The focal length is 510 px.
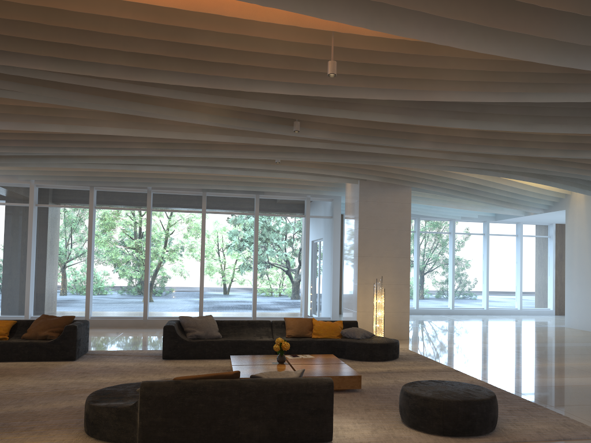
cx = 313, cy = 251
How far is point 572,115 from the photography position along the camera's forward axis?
267 inches

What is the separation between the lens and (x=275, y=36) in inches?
199

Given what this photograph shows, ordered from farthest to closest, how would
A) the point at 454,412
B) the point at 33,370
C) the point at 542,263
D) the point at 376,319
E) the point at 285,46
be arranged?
the point at 542,263
the point at 376,319
the point at 33,370
the point at 285,46
the point at 454,412

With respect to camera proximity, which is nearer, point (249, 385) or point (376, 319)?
point (249, 385)

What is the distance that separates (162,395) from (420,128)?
5468 millimetres

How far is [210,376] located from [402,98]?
144 inches

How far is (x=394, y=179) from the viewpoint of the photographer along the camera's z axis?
37.3 feet

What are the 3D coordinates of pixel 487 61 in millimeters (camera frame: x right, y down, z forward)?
(1879, -2046, 5521)

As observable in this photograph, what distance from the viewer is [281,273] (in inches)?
546

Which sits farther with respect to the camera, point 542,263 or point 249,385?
point 542,263

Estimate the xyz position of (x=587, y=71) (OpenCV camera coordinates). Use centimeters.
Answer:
(296, -195, 554)

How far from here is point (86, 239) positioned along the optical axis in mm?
12931

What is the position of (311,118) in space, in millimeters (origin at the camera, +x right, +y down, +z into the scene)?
(-18, -1884, 7272)

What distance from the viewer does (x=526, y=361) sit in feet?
30.0

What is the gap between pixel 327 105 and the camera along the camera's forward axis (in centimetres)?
640

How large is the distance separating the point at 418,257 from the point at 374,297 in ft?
27.5

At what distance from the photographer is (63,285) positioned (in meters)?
12.8

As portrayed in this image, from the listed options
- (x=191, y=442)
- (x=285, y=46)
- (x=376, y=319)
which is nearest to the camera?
(x=191, y=442)

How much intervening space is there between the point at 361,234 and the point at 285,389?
737cm

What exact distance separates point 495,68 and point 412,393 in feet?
11.6

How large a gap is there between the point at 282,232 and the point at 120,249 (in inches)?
165

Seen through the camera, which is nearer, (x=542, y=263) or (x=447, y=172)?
(x=447, y=172)

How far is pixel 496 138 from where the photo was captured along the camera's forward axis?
8.01 m
